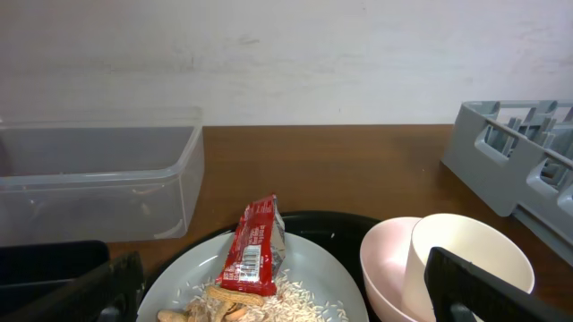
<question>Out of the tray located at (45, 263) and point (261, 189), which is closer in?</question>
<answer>tray located at (45, 263)</answer>
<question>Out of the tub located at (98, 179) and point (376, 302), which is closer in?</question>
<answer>point (376, 302)</answer>
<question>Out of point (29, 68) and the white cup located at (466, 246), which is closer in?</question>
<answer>white cup located at (466, 246)</answer>
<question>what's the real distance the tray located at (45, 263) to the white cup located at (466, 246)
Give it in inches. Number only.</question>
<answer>15.5</answer>
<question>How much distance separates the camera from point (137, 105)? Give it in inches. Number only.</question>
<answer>23.0</answer>
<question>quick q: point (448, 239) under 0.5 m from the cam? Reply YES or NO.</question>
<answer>YES</answer>
